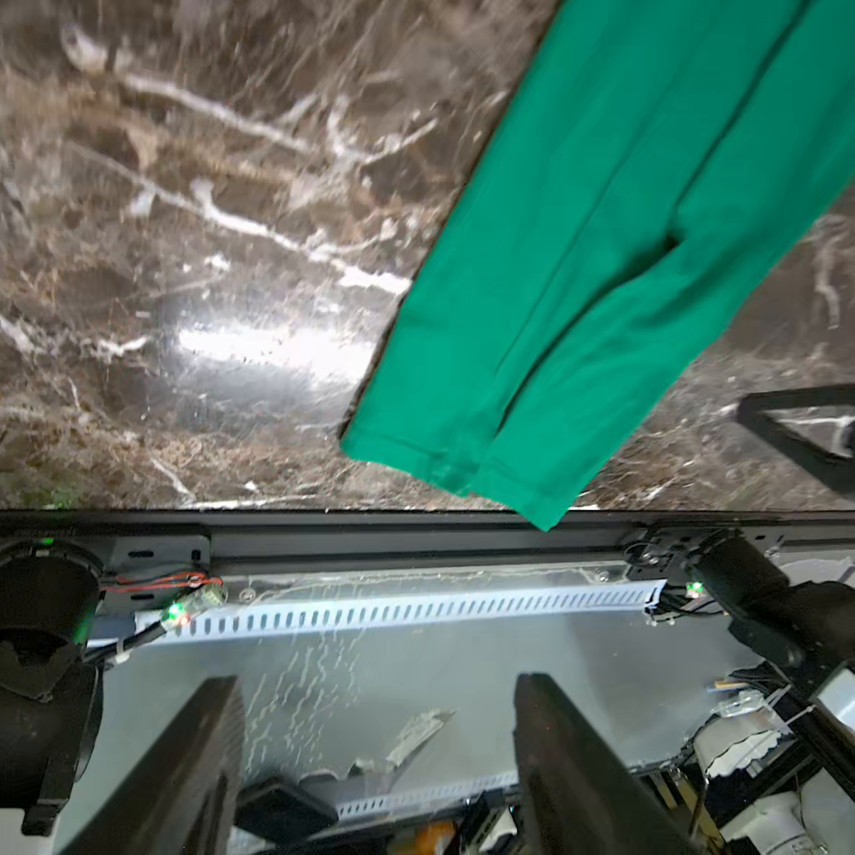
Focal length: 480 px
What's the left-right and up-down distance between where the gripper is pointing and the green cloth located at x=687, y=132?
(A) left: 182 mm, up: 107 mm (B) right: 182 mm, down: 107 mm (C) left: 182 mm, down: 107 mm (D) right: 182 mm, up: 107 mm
D

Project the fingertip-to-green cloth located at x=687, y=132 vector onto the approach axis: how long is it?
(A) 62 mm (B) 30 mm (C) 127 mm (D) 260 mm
D

